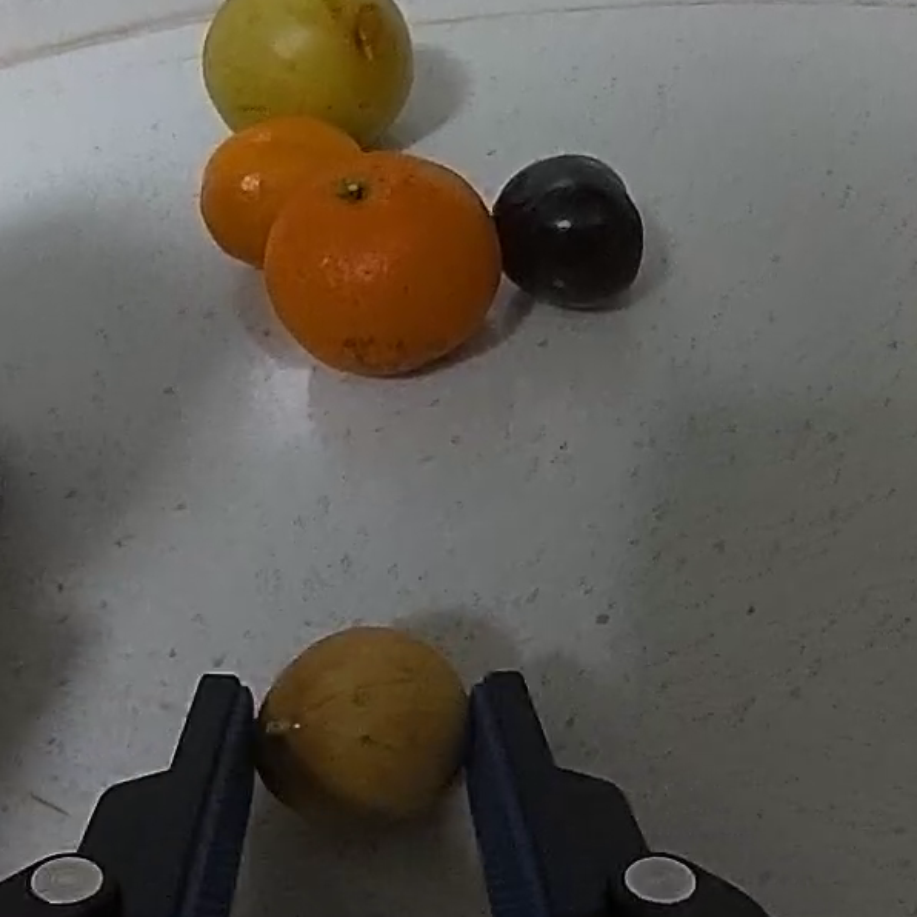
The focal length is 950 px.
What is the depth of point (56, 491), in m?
0.171
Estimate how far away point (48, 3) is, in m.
0.288
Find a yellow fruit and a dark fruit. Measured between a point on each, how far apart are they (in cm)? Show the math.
Yellow fruit: at (306, 37), depth ≈ 18.8 cm
Dark fruit: at (571, 231), depth ≈ 15.8 cm
Difference in the image plane ≈ 6.9 cm
Depth difference = 18.8 - 15.8 = 3.0 cm
Straight-line distance = √(difference in the image plane² + depth difference²) = √(6.9² + 3.0²) = 7.5 cm
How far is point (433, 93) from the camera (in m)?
0.234
